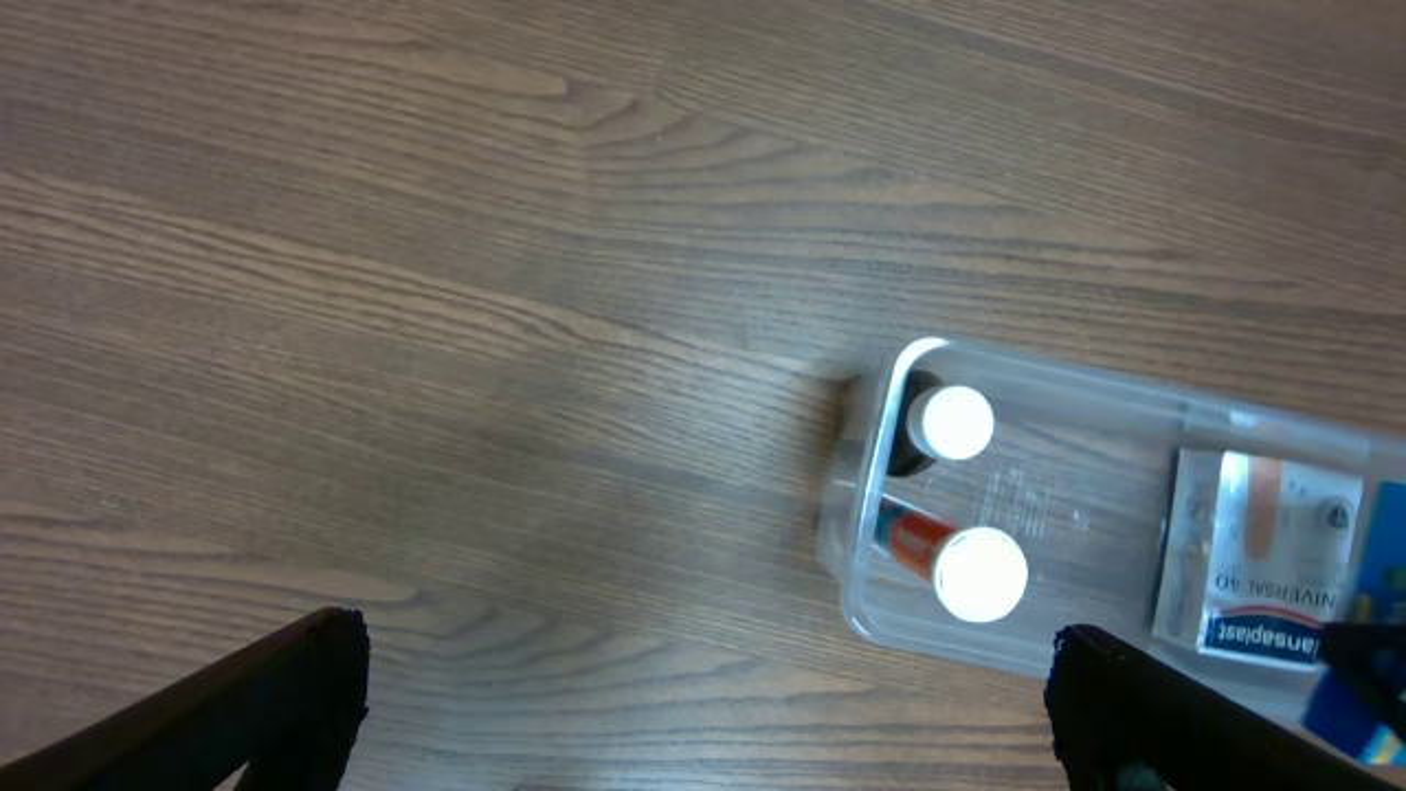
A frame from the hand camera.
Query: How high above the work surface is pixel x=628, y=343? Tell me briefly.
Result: Its height is 0 millimeters.
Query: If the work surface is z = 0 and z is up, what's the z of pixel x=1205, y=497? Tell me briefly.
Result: It's 19 millimeters up.
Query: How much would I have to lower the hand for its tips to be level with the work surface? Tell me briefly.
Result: The drop is 291 millimeters.
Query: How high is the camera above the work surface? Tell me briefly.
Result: It's 387 millimeters up.
